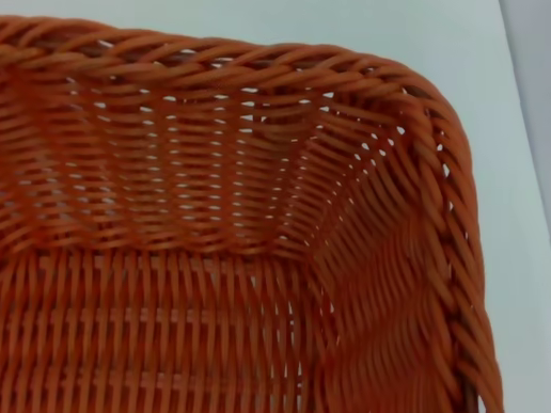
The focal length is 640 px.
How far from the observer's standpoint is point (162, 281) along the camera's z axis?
305 millimetres

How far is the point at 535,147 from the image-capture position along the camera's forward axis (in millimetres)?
385

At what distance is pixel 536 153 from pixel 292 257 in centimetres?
17.0

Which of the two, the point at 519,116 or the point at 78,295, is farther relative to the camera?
the point at 519,116

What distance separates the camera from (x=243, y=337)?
0.975 ft

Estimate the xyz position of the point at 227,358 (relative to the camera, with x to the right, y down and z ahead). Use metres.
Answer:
(-0.022, 0.069, 0.293)

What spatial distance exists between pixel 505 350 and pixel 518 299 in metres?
0.031

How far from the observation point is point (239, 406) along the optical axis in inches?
11.15

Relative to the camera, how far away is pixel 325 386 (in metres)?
0.284

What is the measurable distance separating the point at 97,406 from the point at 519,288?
21.6 cm

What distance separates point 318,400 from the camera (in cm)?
28.4

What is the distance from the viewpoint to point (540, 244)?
35.5 cm

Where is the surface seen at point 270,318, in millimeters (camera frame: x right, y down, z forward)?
(-2, 53, 304)

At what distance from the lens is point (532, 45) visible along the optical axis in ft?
1.323

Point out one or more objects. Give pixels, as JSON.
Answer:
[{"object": "basket", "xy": [197, 178]}]

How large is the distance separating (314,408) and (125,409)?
0.082 m

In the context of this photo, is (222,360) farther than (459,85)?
No
